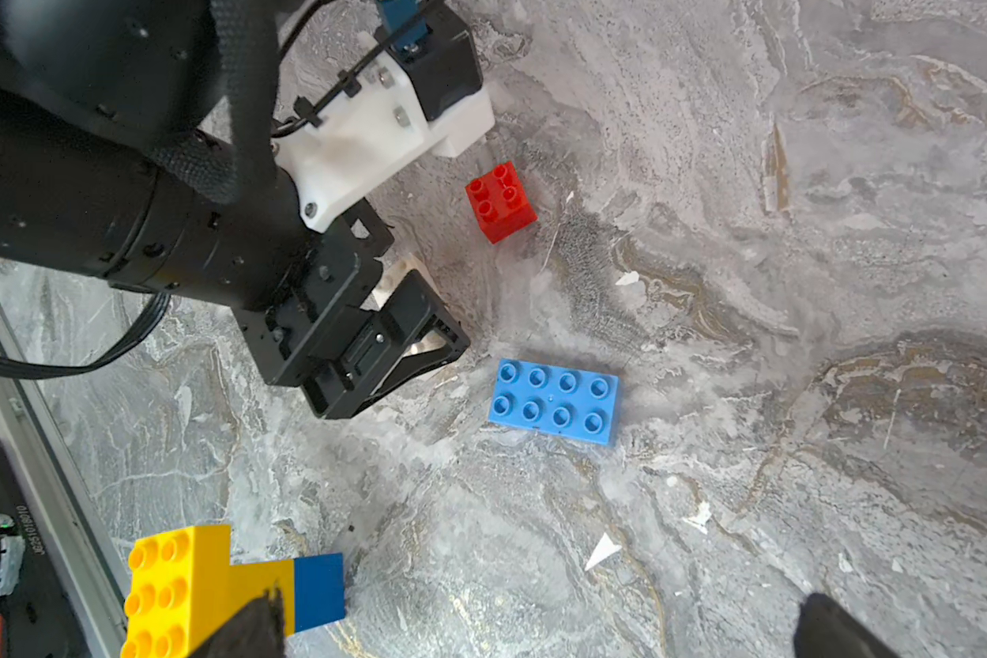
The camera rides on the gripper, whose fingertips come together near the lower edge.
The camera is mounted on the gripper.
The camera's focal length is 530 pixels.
Input: What is the lateral distance, with direction, from the gripper tips to the small blue brick seen at x=553, y=400?
Output: right 0.3 cm
Input: Moving forward 23 cm along where it's aimed, does the hand stay short of the small blue brick seen at x=553, y=400? Yes or no?
Output: no
